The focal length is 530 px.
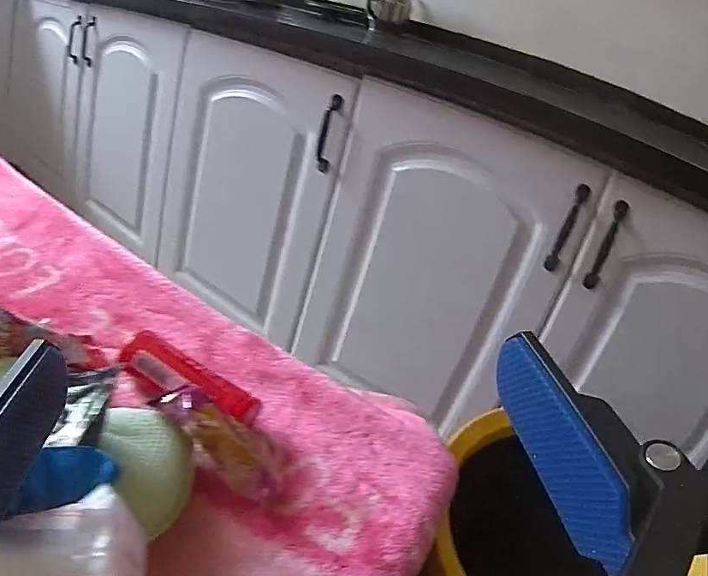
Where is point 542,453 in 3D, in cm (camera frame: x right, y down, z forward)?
(3.9, 3.4, 9.9)

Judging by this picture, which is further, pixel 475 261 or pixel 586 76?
pixel 586 76

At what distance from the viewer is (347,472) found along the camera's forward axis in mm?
311

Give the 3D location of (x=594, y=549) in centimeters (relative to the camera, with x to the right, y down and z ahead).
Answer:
(4.2, 4.6, 7.6)

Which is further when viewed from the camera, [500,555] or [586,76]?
[586,76]

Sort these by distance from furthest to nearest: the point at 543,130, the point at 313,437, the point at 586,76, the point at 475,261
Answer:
1. the point at 586,76
2. the point at 475,261
3. the point at 543,130
4. the point at 313,437

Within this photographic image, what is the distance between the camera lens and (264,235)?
3.182 feet

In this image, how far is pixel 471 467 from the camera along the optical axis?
0.446m

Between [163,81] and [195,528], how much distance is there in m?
0.972

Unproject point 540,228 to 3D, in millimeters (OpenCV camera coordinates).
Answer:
(263, -75, 705)

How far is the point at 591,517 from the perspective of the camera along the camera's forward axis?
0.259ft

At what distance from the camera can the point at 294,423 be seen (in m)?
0.335

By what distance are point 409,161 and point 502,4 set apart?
0.655m

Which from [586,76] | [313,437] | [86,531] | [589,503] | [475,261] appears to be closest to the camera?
[589,503]

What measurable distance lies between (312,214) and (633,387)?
0.599 meters

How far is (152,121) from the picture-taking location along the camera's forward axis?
3.405 ft

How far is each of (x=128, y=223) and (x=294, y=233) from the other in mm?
521

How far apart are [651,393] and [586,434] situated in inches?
29.06

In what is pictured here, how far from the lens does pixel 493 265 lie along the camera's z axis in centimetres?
76.0

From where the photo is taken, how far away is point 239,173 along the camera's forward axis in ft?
3.131

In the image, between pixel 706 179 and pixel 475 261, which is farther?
pixel 475 261

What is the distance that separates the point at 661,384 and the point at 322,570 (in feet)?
2.078

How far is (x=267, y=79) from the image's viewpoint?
84.9cm
